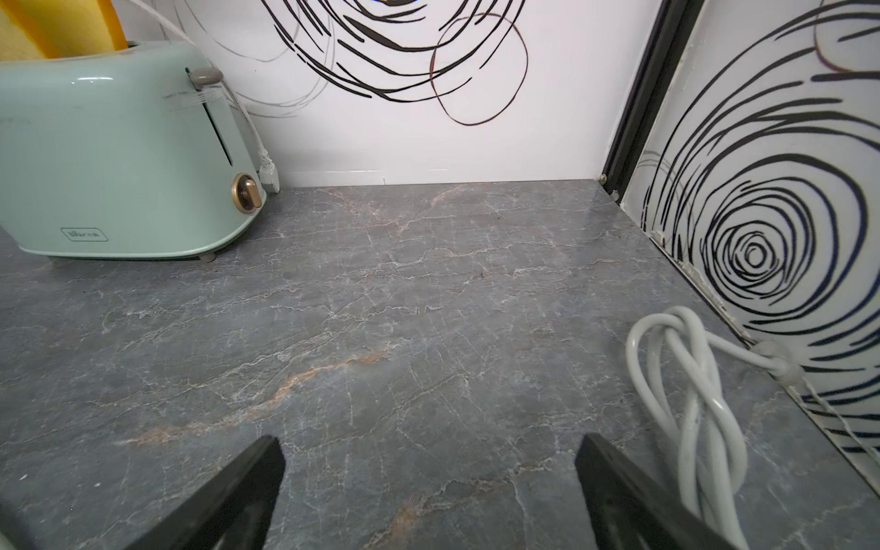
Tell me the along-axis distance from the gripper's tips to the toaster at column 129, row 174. 19.2 centimetres
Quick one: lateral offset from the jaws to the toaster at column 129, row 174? left: 24.7 centimetres
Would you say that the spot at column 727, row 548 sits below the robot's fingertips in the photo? yes
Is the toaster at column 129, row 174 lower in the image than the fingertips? no
